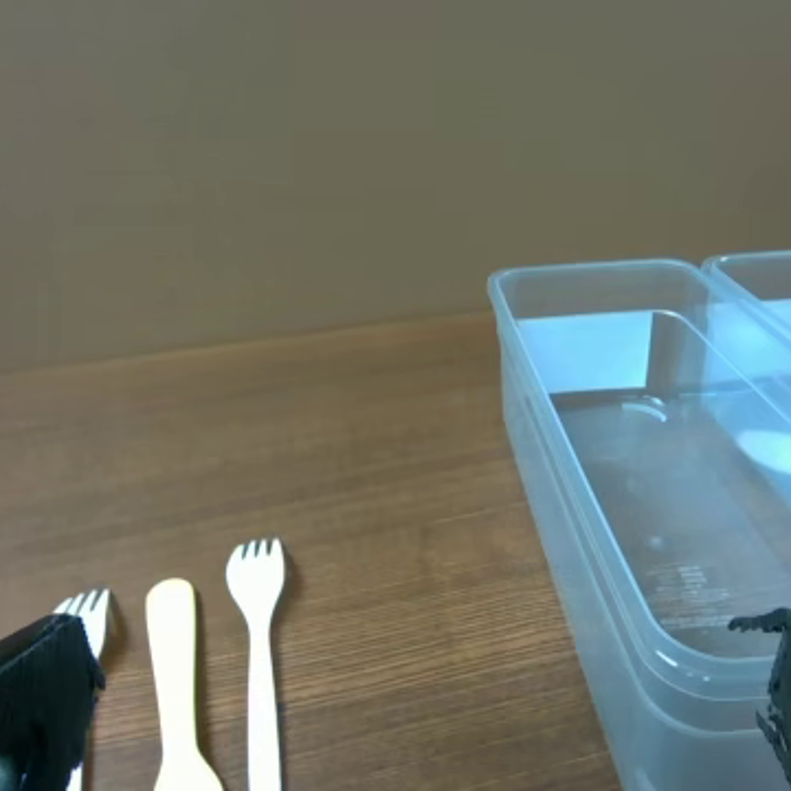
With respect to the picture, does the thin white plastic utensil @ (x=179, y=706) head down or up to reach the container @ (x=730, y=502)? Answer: Up
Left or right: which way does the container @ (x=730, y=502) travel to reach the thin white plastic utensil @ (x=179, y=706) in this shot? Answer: Left
